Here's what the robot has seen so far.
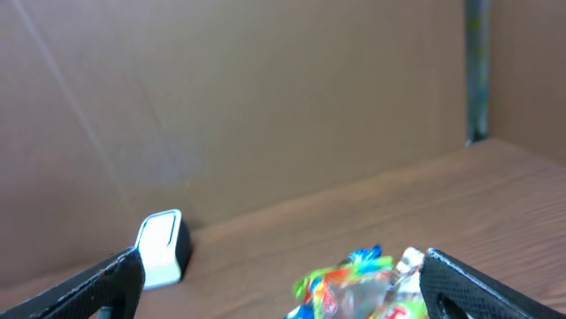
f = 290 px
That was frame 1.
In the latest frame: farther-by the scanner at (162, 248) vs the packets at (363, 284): 19 centimeters.
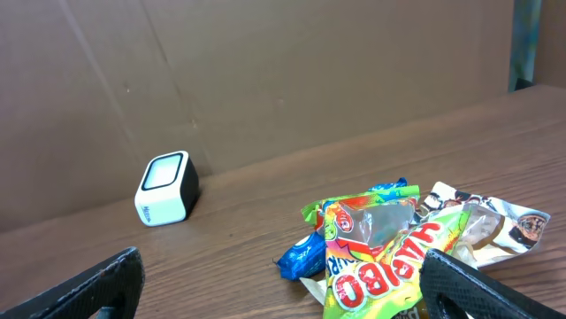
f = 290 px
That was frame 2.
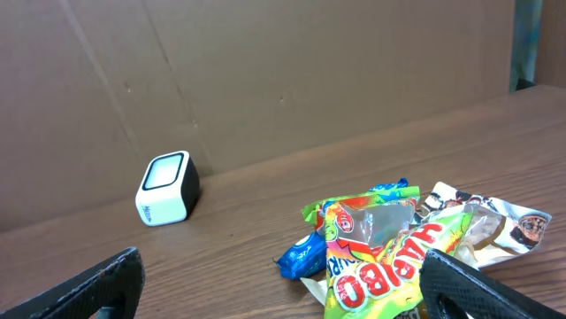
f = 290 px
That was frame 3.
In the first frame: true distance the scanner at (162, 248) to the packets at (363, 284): 37 centimeters.
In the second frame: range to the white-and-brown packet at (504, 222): 25 centimeters.
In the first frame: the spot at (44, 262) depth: 68 centimeters.
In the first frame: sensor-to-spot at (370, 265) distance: 37 centimeters.
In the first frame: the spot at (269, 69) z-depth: 58 centimeters.
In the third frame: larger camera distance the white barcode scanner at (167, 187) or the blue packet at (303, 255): The white barcode scanner.
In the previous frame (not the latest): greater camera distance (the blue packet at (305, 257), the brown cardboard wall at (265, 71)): The brown cardboard wall.
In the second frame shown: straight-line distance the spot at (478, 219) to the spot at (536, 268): 6 centimeters.
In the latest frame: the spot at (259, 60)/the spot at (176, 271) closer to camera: The spot at (176, 271).
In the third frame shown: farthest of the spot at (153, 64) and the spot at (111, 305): The spot at (153, 64).
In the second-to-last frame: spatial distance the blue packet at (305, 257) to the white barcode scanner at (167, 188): 30 centimeters.
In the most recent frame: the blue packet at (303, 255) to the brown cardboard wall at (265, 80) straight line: 39 centimeters.
